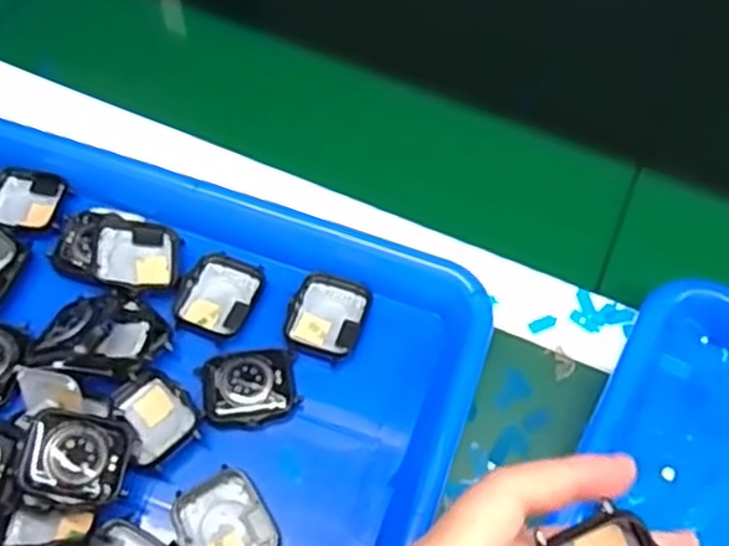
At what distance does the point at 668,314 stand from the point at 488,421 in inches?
3.99

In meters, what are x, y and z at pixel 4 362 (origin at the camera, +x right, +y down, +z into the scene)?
(-0.171, 0.043, 0.377)

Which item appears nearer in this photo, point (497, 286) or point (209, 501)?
point (209, 501)

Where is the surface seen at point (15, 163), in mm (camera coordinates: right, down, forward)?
(-195, -62, 446)

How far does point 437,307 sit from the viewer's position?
40.4cm

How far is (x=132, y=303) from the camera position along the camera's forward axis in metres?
0.404

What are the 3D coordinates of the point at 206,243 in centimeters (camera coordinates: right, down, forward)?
(-8.3, -1.5, 42.2)

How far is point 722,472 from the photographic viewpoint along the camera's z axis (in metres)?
0.371

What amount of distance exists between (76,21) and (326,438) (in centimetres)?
66.6

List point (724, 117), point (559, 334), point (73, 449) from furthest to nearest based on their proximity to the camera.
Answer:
1. point (724, 117)
2. point (559, 334)
3. point (73, 449)

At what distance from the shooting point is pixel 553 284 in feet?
1.402

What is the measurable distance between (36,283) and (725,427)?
0.347m

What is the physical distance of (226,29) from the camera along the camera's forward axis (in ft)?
3.090

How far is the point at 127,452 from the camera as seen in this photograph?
34.6 centimetres

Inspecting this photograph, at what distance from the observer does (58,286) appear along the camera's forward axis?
40.9 centimetres

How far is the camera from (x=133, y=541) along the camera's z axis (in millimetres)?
350

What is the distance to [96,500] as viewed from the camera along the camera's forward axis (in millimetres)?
336

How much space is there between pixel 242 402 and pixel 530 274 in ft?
0.559

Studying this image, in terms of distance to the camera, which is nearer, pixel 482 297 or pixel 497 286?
pixel 482 297

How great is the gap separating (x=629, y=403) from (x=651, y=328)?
40 mm

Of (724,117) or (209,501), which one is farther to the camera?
(724,117)

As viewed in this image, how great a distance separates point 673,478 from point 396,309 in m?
0.151

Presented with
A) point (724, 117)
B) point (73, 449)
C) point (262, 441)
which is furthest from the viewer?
point (724, 117)
